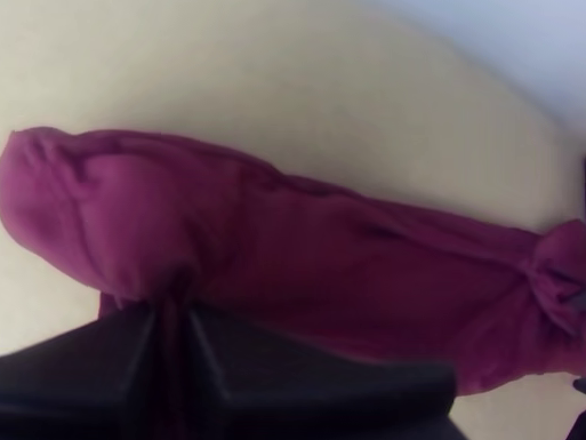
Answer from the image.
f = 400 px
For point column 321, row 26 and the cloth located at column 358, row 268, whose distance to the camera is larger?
Point column 321, row 26.
